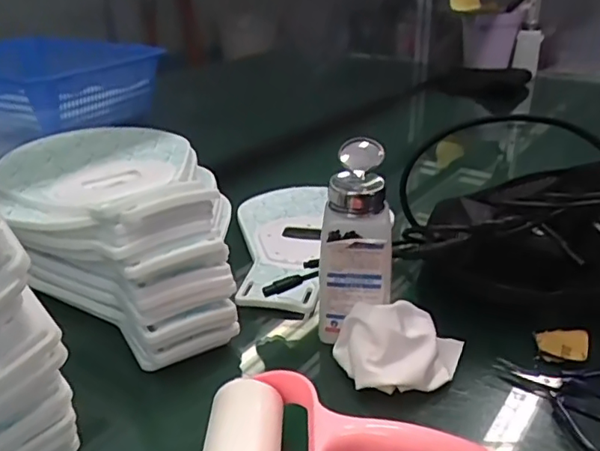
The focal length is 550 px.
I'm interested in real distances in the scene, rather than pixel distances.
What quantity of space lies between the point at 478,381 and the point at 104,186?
333mm

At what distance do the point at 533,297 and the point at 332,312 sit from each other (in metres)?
0.158

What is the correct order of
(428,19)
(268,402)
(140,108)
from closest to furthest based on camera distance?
(268,402)
(140,108)
(428,19)

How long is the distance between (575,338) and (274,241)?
0.938ft

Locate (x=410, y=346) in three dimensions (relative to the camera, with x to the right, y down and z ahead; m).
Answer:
(0.076, 0.083, 0.383)

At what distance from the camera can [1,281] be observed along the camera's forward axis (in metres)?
0.243

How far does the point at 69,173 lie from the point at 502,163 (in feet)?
3.765

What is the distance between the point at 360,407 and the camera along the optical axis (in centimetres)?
37.1

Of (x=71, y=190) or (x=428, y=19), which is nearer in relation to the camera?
(x=71, y=190)

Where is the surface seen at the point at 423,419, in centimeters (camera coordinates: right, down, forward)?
(8.2, 12.9, 36.8)

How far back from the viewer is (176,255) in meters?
0.368

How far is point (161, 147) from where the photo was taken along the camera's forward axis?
20.73 inches

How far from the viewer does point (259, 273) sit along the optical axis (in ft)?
1.679

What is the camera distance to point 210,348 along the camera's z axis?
0.422m

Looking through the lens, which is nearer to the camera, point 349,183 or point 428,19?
point 349,183

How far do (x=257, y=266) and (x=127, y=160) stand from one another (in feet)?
0.503

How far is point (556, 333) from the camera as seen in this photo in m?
0.425

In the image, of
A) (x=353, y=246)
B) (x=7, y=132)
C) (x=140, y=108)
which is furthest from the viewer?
(x=140, y=108)

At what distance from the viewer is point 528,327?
0.450 m

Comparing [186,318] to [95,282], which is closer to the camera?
[186,318]

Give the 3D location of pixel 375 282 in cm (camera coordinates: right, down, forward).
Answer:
(5.4, 4.1, 39.8)

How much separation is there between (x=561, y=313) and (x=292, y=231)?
269mm

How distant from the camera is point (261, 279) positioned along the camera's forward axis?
501mm
